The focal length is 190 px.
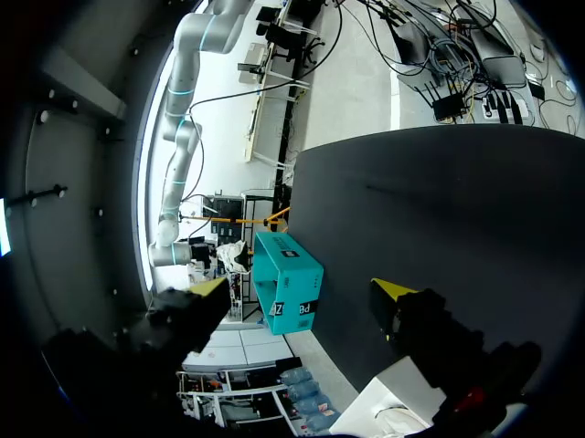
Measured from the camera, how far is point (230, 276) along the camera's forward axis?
3031 millimetres

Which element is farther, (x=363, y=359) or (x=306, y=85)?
(x=306, y=85)

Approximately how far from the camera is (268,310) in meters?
0.738

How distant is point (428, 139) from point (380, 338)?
1.456 ft

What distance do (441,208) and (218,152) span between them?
3.216 meters

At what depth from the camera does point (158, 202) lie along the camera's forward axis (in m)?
2.627

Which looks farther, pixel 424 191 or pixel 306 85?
pixel 306 85

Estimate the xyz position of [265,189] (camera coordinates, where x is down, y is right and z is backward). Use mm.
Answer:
(-444, -562, -3373)

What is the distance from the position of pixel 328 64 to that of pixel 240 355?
4.562 meters

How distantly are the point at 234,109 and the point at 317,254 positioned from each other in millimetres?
3108

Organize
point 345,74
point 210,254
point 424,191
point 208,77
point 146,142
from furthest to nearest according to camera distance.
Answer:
point 208,77
point 146,142
point 345,74
point 210,254
point 424,191

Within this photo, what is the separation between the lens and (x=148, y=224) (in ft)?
8.587

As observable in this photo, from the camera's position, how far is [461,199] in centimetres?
22.8

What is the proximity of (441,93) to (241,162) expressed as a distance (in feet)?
9.766

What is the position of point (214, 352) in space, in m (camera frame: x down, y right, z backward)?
(2.237, -1.337, -2.293)

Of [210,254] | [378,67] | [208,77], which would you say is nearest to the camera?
[210,254]

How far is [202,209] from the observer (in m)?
2.792

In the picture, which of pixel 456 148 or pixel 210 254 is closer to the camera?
pixel 456 148

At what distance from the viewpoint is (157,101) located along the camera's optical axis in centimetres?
206.1

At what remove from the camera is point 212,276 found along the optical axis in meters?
3.285

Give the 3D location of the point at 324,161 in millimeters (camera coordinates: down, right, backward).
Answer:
(-189, 95, -662)

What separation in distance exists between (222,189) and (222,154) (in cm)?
58.6

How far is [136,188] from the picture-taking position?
2218 mm
